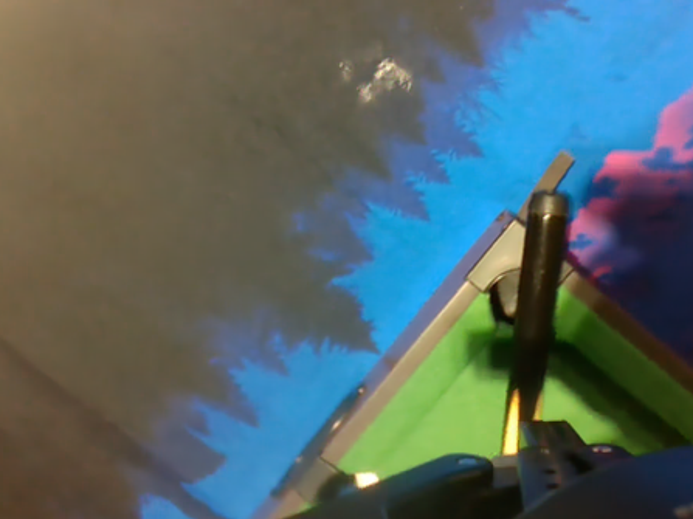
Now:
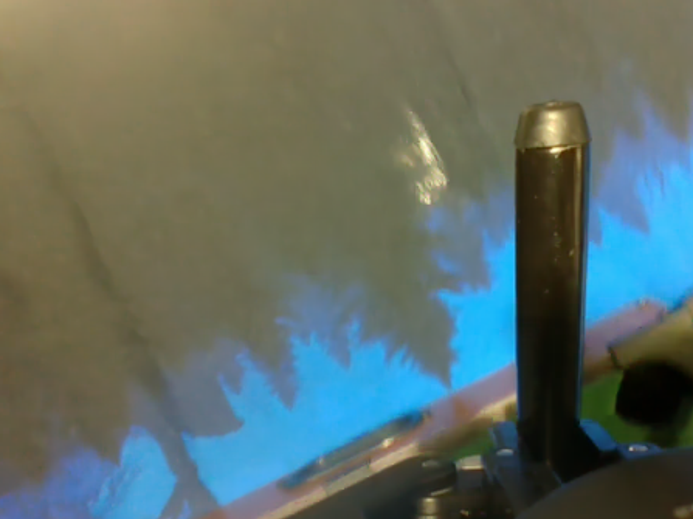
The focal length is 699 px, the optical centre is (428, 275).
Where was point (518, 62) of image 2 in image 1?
[304, 54]
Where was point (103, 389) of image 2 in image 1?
[101, 477]
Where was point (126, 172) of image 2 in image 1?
[26, 296]
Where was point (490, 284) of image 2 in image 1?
[371, 255]
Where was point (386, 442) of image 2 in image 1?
[337, 422]
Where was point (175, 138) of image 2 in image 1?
[51, 250]
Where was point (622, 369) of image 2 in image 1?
[486, 291]
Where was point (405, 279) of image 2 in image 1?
[299, 282]
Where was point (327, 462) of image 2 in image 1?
[304, 458]
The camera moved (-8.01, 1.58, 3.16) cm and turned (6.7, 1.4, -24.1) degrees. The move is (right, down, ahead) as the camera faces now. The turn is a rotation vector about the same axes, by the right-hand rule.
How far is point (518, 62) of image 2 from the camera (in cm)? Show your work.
Match in image 1: (304, 54)
Lens distortion: small
With the camera's turn undone = (304, 54) rotated by (-6.7, -1.4, 24.1) degrees = (373, 105)
Shift in x = 373 − 518 = -145 px
Pixels from centre = 373 − 428 = -55 px
Depth = (focal length × move right − pixels from centre × move ahead) / shift = (699 × (-8.01) − (-55) × 3.16) / (-145) = (-5598.99 − (-173.8)) / (-145) = -5425.19 / (-145) = 37.4 cm
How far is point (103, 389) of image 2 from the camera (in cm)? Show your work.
Match in image 1: (101, 477)
Lens distortion: small
With the camera's turn undone = (101, 477) rotated by (-6.7, -1.4, 24.1) degrees = (-4, 405)
Shift in x = -4 − 103 = -107 px
Pixels from centre = -4 − 428 = -432 px
Depth = (focal length × move right − pixels from centre × move ahead) / shift = (699 × (-8.01) − (-432) × 3.16) / (-107) = (-5598.99 − (-1365.12)) / (-107) = -4233.87 / (-107) = 39.6 cm
